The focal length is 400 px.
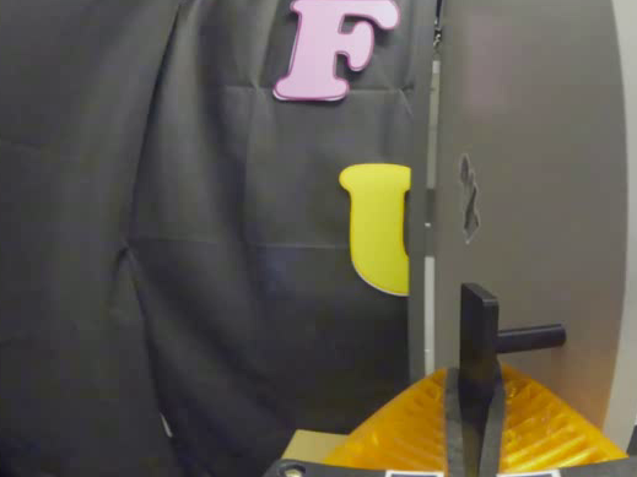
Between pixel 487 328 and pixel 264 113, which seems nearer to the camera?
pixel 487 328

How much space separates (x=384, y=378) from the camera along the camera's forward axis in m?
0.359

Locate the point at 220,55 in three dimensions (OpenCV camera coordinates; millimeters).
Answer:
(-116, -198, 357)

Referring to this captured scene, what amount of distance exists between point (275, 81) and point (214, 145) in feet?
0.294

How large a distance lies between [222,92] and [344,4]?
15.4 centimetres

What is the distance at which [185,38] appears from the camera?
0.362 m

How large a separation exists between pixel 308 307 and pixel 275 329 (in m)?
0.044

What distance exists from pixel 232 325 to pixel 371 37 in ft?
1.114

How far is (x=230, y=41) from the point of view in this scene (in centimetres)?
35.4

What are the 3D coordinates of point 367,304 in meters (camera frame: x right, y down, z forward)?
(0.042, 0.068, 0.353)

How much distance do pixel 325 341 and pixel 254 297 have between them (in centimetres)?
8.0

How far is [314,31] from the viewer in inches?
13.02

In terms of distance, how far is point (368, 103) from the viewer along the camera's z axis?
33.5 cm

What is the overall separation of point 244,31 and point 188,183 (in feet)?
0.587

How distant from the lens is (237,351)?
1.258 ft

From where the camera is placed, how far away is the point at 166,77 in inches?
14.46

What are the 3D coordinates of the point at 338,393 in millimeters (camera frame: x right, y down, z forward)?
(7, 174, 368)

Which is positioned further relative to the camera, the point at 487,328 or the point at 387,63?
the point at 387,63

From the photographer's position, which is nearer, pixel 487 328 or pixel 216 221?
pixel 487 328

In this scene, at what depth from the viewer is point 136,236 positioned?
0.382 m

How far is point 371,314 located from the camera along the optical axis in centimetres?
35.3
